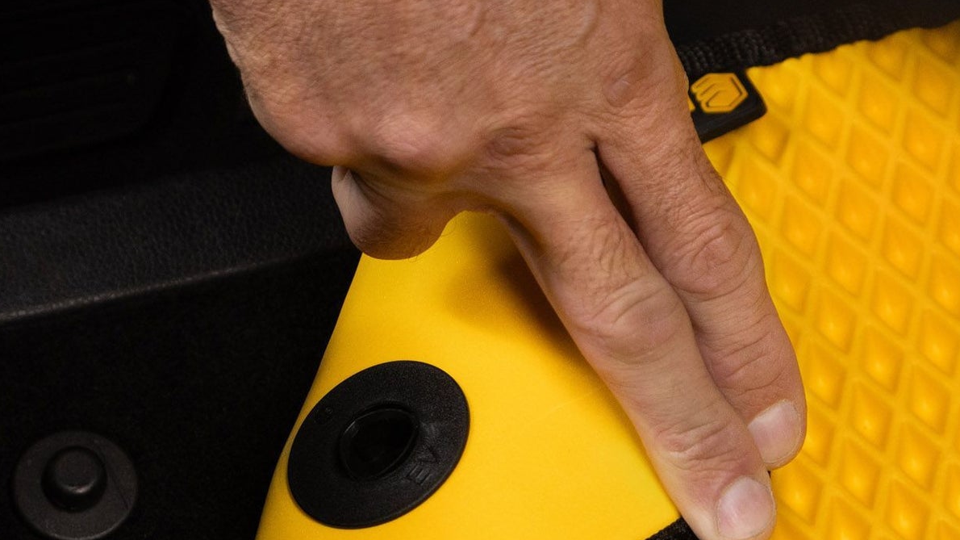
Input: What is the distance between the camera and the black label patch (meters)?
Output: 0.431
Input: 0.08 m wide hole, the black grommet near (377,445) pass or not
True or false?
Output: True.
Input: If you stretched a string from the black grommet near (377,445) straight to the black label patch near (724,103), how long would it be (meters)?
Output: 0.106
